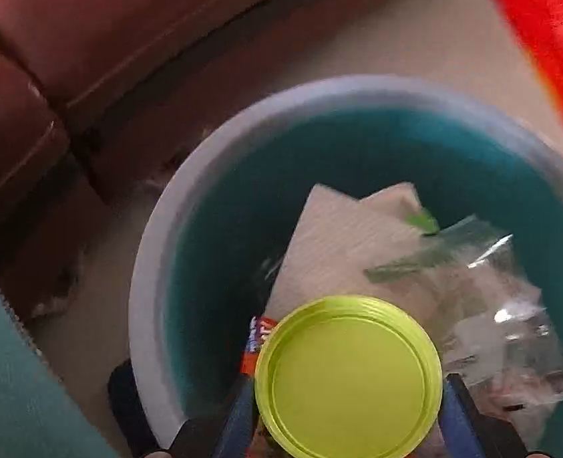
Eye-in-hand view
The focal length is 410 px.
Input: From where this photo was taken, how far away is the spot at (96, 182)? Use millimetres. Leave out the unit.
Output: 452
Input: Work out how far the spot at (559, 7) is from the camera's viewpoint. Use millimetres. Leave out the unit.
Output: 98
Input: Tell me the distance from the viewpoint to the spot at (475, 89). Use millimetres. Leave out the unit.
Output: 801
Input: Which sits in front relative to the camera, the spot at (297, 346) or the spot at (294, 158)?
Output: spot at (297, 346)
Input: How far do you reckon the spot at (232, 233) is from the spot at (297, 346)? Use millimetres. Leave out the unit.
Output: 84
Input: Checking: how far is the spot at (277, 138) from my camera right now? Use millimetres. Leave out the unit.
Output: 190
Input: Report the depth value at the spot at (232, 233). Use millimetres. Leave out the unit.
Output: 196
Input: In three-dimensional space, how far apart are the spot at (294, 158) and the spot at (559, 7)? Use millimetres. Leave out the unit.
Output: 139
